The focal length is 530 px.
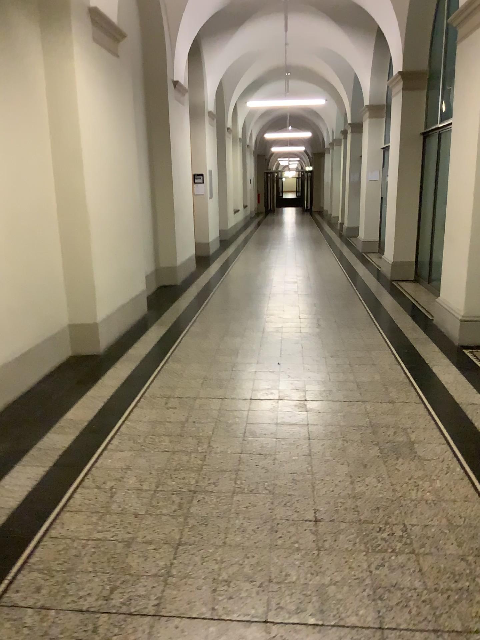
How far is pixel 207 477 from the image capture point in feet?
9.24

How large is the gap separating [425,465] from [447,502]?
13.2 inches

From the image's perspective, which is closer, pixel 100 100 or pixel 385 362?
pixel 385 362

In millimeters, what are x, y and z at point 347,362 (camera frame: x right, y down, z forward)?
(926, 423, 4547)

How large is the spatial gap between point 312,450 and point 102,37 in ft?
13.4

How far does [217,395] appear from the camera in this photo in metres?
3.92

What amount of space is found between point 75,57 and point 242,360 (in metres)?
2.92

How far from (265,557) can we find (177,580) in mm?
371

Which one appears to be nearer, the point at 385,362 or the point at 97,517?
the point at 97,517

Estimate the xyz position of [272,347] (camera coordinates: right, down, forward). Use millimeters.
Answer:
(312, 321, 4957)

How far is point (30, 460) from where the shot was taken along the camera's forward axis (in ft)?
9.86

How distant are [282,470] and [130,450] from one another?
2.97 ft

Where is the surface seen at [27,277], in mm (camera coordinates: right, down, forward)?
(-1629, -273, 4105)

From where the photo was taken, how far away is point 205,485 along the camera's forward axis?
9.01ft

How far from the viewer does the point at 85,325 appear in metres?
4.88

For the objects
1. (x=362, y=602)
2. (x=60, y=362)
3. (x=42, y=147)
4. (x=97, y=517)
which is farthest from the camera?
(x=60, y=362)

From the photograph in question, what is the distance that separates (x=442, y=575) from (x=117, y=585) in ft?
4.19

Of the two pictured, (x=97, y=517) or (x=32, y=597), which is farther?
(x=97, y=517)

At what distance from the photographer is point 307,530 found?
2.38 m

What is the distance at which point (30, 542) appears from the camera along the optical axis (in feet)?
7.60

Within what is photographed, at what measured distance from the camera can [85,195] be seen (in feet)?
15.3

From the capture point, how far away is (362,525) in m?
2.41

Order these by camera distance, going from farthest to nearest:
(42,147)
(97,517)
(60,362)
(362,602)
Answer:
(60,362)
(42,147)
(97,517)
(362,602)
